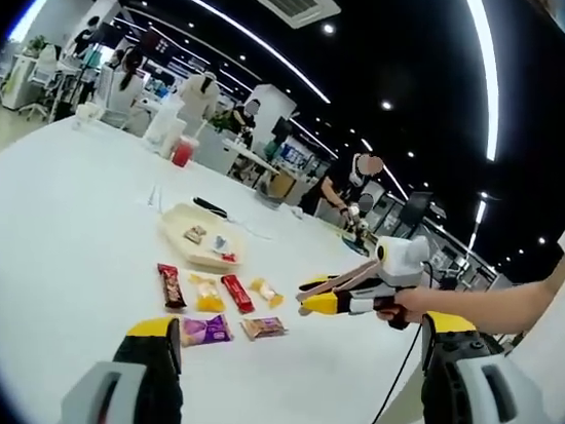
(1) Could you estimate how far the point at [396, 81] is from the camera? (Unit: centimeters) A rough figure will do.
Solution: Depth: 260 centimeters.
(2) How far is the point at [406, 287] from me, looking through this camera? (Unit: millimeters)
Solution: The camera is 275 millimeters from the point at [406, 287].
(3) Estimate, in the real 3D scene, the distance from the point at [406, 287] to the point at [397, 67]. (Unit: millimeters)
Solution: I get 3299 millimeters.
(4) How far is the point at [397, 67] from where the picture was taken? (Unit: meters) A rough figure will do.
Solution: I'd estimate 2.27 meters.
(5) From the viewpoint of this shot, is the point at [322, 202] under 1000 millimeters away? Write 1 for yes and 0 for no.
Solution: 0
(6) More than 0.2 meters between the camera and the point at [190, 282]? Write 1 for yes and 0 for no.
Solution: 1
